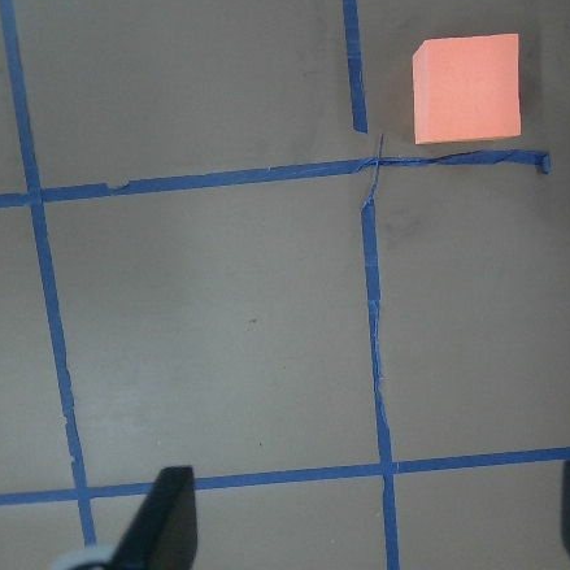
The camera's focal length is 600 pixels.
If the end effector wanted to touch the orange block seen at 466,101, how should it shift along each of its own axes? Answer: right 2.8 in, up 5.3 in, forward 9.2 in
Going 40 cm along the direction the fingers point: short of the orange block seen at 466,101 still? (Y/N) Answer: N
